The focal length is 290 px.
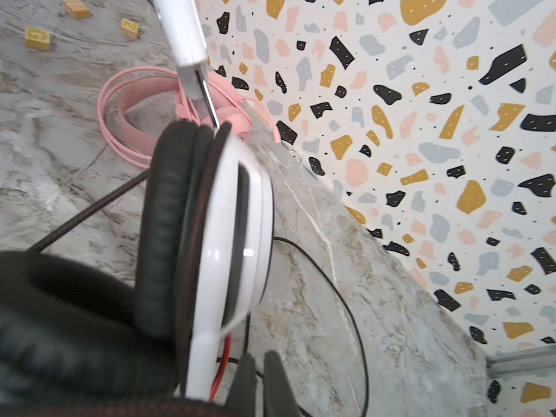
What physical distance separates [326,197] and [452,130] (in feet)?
0.81

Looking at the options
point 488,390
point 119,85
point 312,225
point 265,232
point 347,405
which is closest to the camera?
point 265,232

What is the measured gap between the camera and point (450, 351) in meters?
0.60

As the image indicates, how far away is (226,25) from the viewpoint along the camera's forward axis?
604 mm

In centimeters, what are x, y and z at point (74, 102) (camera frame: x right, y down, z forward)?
(-30.6, -14.9, 41.4)

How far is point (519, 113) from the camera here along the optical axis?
465 millimetres

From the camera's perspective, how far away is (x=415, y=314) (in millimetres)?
601

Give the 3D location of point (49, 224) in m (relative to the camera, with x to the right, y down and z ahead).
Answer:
(-0.267, 0.018, 0.324)

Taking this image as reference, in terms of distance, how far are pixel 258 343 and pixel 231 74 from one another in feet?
1.74

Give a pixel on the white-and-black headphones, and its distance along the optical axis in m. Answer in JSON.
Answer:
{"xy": [237, 222], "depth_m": 0.127}

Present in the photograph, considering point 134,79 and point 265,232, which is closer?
point 265,232

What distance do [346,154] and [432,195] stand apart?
7.10 inches

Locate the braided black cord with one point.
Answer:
(144,410)

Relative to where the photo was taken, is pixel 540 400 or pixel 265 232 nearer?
pixel 265 232

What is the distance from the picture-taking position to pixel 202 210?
0.376ft

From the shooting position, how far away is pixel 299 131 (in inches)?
25.56

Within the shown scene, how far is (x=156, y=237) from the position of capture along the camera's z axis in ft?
0.38

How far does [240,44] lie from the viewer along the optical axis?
61.2cm

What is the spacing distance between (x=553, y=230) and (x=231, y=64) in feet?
2.20
